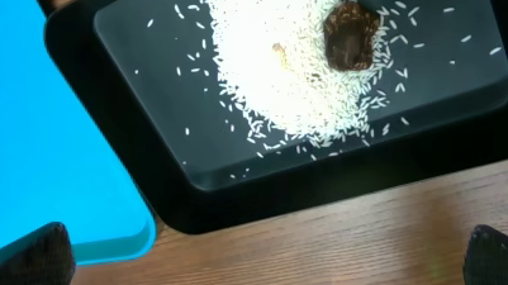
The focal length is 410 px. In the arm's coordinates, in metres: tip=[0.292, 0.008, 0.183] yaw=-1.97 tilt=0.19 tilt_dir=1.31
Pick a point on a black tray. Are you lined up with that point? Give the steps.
Black tray: pixel (476, 105)
Going straight down, the gripper lands at: (322, 25)
Gap right in the picture ~ 0.103 m
Gap up in the picture ~ -0.048 m
Picture right, in the arm's axes = (cos(yaw), sin(yaw)) = (cos(-1.97), sin(-1.97)) = (-0.389, -0.921)
Picture up, in the arm's axes = (-sin(yaw), cos(yaw)) = (0.921, -0.389)
Move = gap right * picture right + gap up * picture up = 0.103 * (-0.389, -0.921) + (-0.048) * (0.921, -0.389) = (-0.084, -0.076) m
New position = tip + move = (0.292, 0.008) + (-0.084, -0.076) = (0.208, -0.068) m
Length of the move = sqrt((-0.084)**2 + (-0.076)**2) = 0.113 m
Lined up (within 0.02 m)? 0.113 >= 0.02, so no
